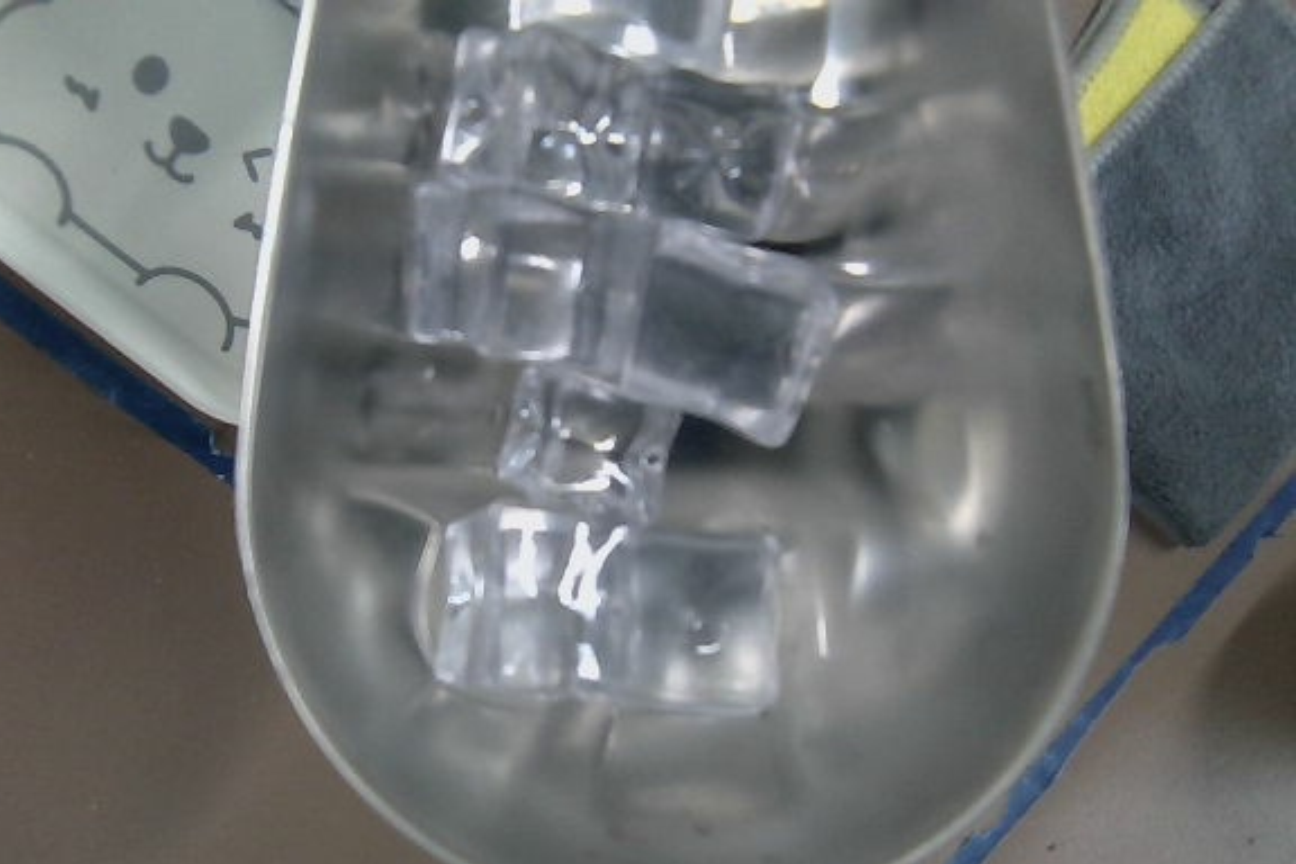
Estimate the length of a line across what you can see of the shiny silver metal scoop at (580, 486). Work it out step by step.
Actual span ≈ 12.2 cm
Edges: (239, 486), (1123, 486)
Span in the image = 1123 − 239 = 884 px
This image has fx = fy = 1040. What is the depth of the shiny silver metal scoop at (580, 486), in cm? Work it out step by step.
Distance = focal length × actual span ÷ span in the image = 1040 × 12.2 ÷ 884 = 14.4 cm
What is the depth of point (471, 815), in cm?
13.1
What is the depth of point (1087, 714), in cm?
33.5
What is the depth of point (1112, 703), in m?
0.335
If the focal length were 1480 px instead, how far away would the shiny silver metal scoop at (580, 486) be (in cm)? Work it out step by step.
Distance = focal length × actual span ÷ span in the image = 1480 × 12.2 ÷ 884 = 20.4 cm
